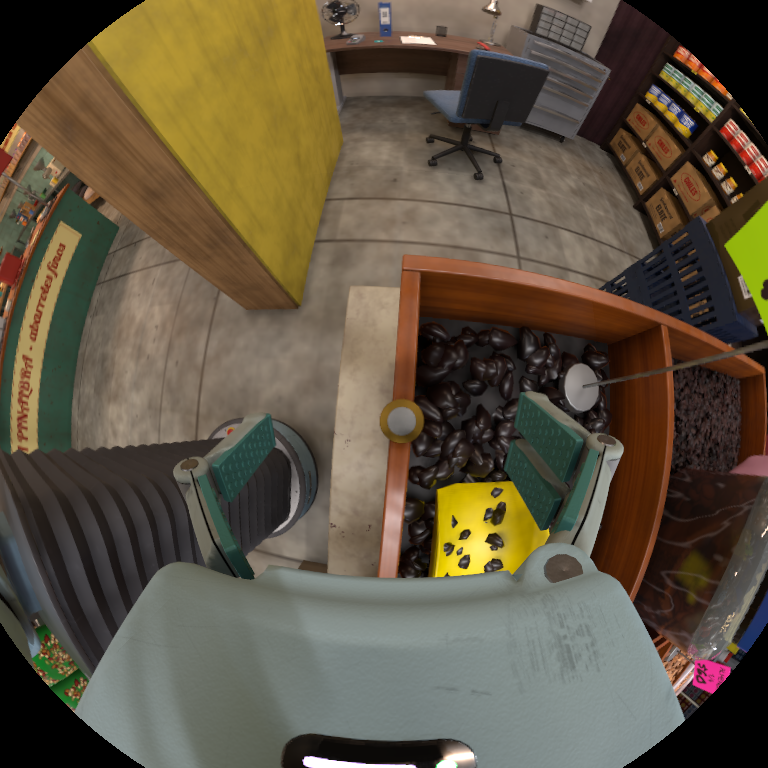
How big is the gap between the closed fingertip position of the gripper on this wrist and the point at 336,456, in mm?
352

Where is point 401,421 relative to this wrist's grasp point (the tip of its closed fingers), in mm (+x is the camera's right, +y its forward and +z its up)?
(7, 40, 0)

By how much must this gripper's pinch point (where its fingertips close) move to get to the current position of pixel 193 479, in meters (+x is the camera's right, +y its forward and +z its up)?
(-0.069, -0.055, -0.009)

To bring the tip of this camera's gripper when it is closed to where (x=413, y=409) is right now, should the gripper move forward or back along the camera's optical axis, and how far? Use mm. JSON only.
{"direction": "forward", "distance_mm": 41}

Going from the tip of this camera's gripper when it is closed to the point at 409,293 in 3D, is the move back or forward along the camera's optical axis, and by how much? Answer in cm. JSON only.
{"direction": "forward", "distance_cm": 5.3}

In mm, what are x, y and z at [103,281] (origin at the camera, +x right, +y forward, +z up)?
(-2564, 1402, 937)

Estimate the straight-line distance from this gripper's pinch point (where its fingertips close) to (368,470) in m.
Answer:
0.345

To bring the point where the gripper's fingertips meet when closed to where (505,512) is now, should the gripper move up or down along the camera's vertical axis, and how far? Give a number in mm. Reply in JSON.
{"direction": "down", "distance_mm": 104}

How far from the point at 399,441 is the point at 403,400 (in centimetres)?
2.6

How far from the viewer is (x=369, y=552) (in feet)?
1.411

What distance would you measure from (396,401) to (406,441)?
0.085ft

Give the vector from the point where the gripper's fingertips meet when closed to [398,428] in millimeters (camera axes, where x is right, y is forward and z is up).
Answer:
(5, 39, -4)

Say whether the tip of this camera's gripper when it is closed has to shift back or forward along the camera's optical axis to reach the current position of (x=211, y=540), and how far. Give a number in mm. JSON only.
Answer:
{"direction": "back", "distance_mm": 77}

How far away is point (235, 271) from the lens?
85.5cm

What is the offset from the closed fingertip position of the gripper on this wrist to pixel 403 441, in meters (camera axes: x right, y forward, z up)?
(0.008, 0.039, -0.012)

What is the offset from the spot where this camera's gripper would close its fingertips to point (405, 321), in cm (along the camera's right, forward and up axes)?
(1.0, 5.0, 6.6)

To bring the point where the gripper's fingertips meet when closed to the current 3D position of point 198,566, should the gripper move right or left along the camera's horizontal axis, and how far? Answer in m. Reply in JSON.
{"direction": "left", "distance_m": 0.036}

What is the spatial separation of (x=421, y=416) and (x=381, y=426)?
26 millimetres

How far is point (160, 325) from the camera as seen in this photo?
4.233 feet

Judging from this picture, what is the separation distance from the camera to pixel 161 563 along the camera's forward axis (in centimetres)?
27.7
